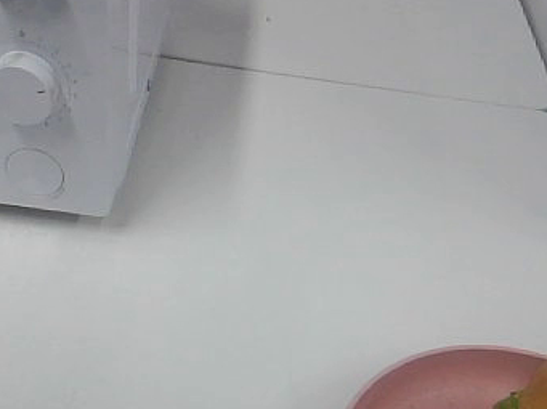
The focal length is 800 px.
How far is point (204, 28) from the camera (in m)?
0.718
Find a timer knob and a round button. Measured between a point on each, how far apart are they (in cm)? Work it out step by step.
Timer knob: at (24, 92), depth ≈ 43.6 cm
Round button: at (36, 172), depth ≈ 49.5 cm
Offset across the image ≈ 3.4 cm
Depth offset = 49.5 - 43.6 = 5.9 cm
Straight-line distance = √(offset across the image² + depth offset²) = √(3.4² + 5.9²) = 6.8 cm
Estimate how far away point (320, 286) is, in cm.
50.8
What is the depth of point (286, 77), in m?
0.673
